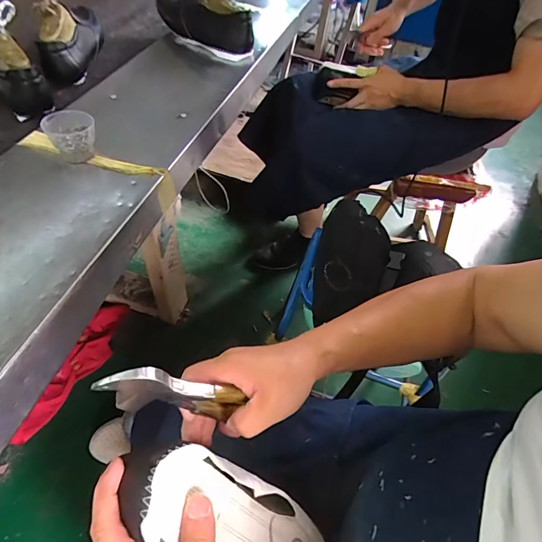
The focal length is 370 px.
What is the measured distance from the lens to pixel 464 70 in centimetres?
115.7

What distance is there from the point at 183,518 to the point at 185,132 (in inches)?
22.51

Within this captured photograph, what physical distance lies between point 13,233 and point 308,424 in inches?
16.81

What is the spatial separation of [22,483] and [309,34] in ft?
9.131

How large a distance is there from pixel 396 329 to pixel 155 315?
34.85 inches

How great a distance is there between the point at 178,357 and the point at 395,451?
84.5cm

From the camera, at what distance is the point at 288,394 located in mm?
323

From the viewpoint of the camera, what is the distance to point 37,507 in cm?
86.2

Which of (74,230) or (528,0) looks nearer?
(74,230)

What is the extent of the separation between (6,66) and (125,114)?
19.1cm

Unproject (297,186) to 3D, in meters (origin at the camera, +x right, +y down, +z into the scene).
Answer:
(0.077, -0.247, 1.086)

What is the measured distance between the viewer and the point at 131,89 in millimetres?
675

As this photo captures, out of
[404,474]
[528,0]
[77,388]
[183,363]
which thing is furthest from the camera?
[183,363]

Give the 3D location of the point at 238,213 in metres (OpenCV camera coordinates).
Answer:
(-0.124, -0.216, 1.401)

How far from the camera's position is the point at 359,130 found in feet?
2.952

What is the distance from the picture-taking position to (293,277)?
127.8cm

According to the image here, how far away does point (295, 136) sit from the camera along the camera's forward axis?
988mm

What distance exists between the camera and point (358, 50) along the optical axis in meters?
0.952

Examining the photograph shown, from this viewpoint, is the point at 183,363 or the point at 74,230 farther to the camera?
the point at 183,363

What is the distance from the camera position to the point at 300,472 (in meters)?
0.420

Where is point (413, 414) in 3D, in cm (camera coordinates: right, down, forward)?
(17.1, 17.3, 44.5)

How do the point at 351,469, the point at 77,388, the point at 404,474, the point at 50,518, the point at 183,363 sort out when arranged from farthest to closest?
1. the point at 183,363
2. the point at 77,388
3. the point at 50,518
4. the point at 351,469
5. the point at 404,474

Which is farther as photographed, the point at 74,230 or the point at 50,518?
the point at 50,518
